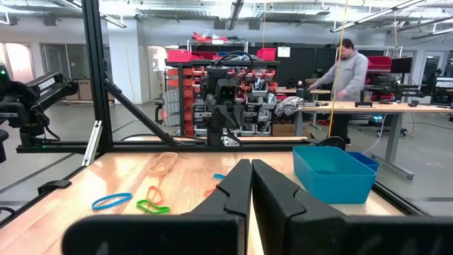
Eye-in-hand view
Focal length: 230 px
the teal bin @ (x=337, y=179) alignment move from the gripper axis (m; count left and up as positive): [-0.207, -0.198]
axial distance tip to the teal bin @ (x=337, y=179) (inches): 11.6
